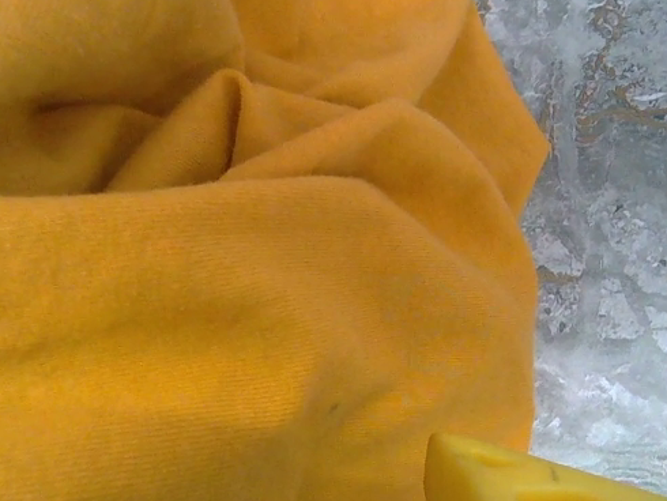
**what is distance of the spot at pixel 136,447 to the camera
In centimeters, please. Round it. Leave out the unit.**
6

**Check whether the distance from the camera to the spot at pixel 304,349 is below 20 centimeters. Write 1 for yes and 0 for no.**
1

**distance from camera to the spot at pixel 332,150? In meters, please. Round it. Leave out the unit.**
0.10

